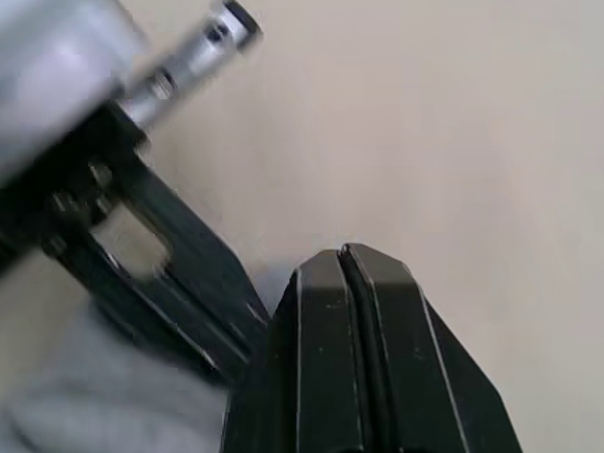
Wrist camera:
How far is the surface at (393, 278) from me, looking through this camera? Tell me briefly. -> The camera is separated from the surface at (393, 278) by 7.6 cm.
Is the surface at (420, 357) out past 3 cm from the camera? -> Yes.
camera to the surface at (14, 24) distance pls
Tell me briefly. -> Relative to the camera, the surface at (14, 24) sits at a depth of 7.9 cm.
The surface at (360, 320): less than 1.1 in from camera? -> No.
